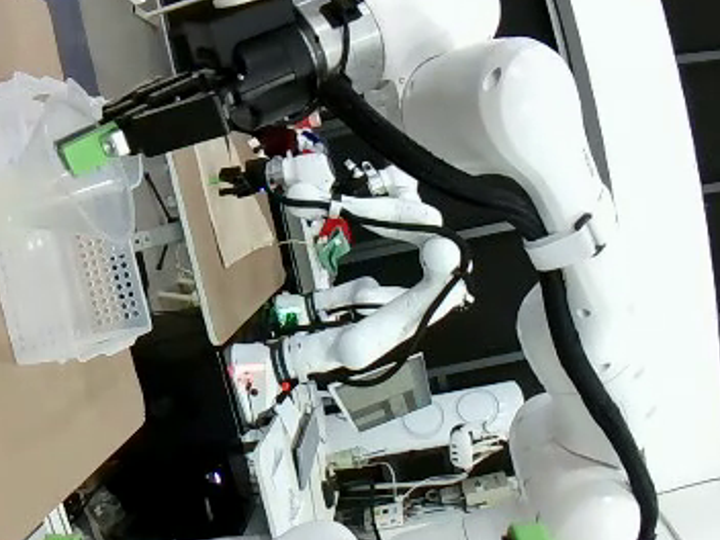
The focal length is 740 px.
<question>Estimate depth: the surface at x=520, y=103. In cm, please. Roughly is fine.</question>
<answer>48 cm.</answer>
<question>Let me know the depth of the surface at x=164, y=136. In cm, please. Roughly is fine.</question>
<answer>46 cm.</answer>
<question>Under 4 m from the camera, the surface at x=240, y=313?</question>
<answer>Yes.</answer>
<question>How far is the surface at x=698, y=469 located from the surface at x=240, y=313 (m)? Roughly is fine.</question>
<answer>3.87 m.</answer>
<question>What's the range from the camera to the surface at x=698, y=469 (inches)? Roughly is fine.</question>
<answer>182 in.</answer>
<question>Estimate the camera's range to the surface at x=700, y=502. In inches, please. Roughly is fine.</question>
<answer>163 in.</answer>
